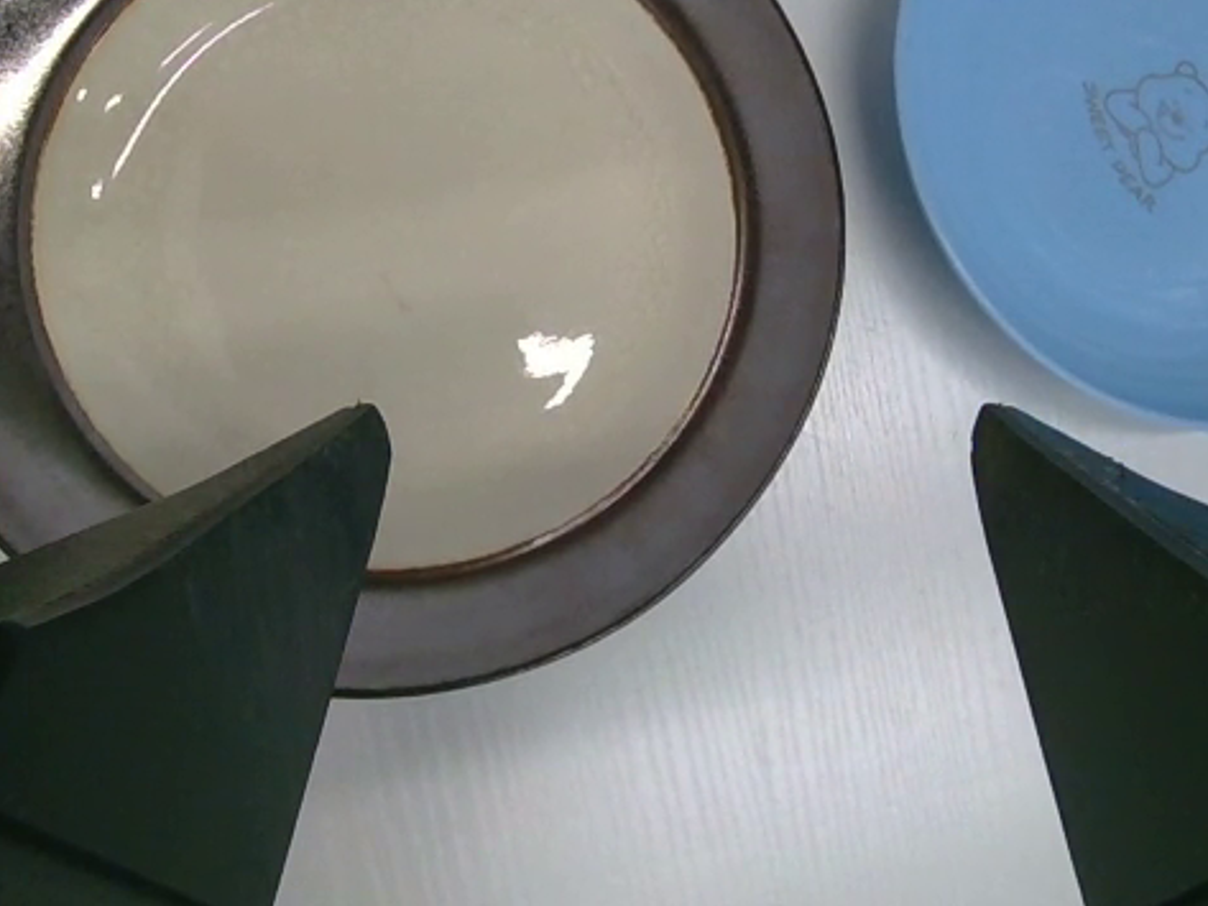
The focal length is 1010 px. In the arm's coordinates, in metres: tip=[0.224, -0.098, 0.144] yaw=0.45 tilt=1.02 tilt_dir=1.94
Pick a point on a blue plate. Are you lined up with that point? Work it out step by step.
Blue plate: at (1201, 126)
Spot straight below the gripper: (627, 435)
Offset right in the picture ≈ 0.185 m
Offset up in the picture ≈ 0.098 m
Picture right, in the arm's axes = (cos(yaw), sin(yaw)) = (cos(0.45), sin(0.45)) = (0.900, 0.435)
Picture up, in the arm's axes = (-sin(yaw), cos(yaw)) = (-0.435, 0.900)
Move = offset right × picture right + offset up × picture up = 0.185 × (0.900, 0.435) + 0.098 × (-0.435, 0.900) = (0.124, 0.169) m
New position = tip + move = (0.224, -0.098) + (0.124, 0.169) = (0.348, 0.071) m
Distance to move = √(0.124² + 0.169²) = 0.210 m
Lined up (within 0.02 m)? 0.210 ≥ 0.02, so no
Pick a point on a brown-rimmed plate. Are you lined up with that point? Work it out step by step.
Brown-rimmed plate: at (333, 24)
Spot straight below the gripper: (627, 435)
Offset right in the picture ≈ -0.077 m
Offset up in the picture ≈ 0.106 m
Picture right, in the arm's axes = (cos(yaw), sin(yaw)) = (cos(0.45), sin(0.45)) = (0.900, 0.435)
Picture up, in the arm's axes = (-sin(yaw), cos(yaw)) = (-0.435, 0.900)
Move = offset right × picture right + offset up × picture up = -0.077 × (0.900, 0.435) + 0.106 × (-0.435, 0.900) = (-0.115, 0.062) m
New position = tip + move = (0.224, -0.098) + (-0.115, 0.062) = (0.109, -0.036) m
Distance to move = √((-0.115)² + 0.062²) = 0.131 m
Lined up (within 0.02 m)? 0.131 ≥ 0.02, so no
